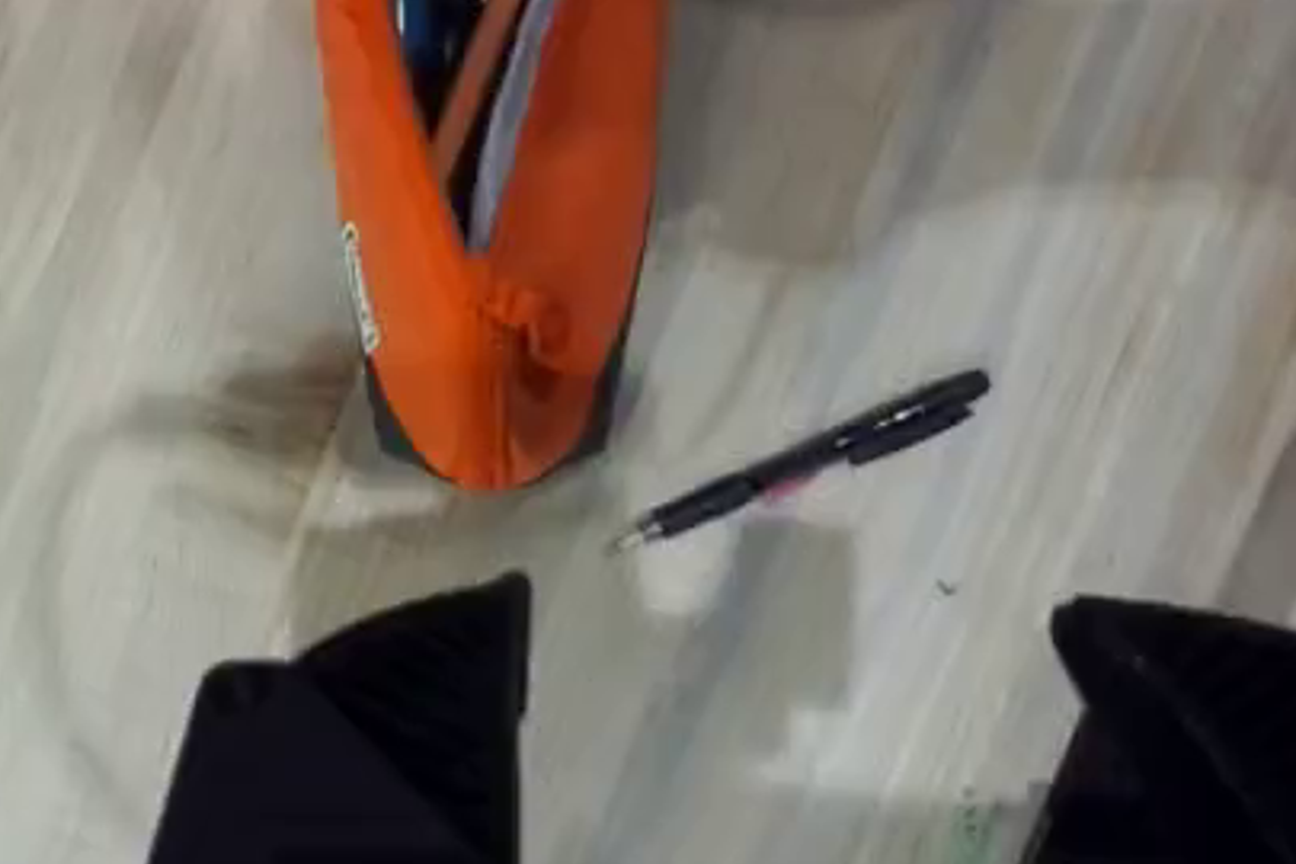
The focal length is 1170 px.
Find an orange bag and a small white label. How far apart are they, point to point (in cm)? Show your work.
Orange bag: pixel (494, 305), depth: about 30.4 cm
Small white label: pixel (372, 334), depth: about 35.1 cm
Offset across the image: about 3.8 cm
Depth offset = 35.1 - 30.4 = 4.7 cm
Total distance = sqrt(offset across the image^2 + depth offset^2) = sqrt(3.8^2 + 4.7^2) = 6.0 cm
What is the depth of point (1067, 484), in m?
0.421
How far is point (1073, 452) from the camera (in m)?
0.421
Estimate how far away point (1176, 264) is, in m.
0.421
